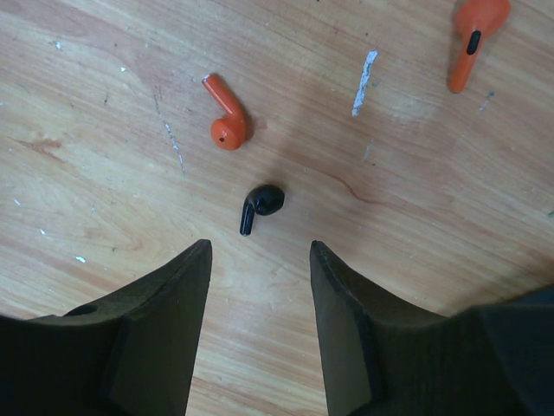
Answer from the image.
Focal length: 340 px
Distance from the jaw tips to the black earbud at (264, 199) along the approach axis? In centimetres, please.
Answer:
2.5
